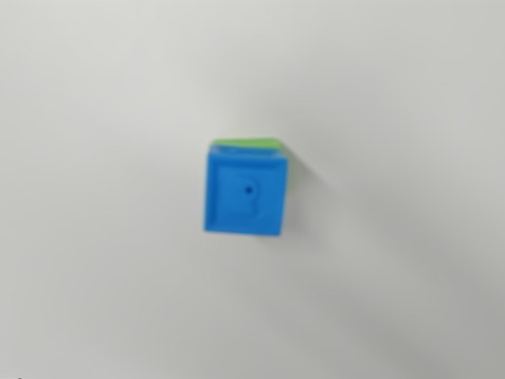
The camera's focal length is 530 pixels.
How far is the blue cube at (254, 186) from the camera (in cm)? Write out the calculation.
Actual span ≈ 5.3 cm
Opposite edges: (205, 183), (285, 188)
Apparent span = √((285 - 205)² + (188 - 183)²) = 80 px
Depth = focal length × actual span / apparent span = 530 × 5.3 / 80 = 35.1 cm
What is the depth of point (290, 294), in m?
0.489
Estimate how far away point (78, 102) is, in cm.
44.2
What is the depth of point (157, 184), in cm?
46.1
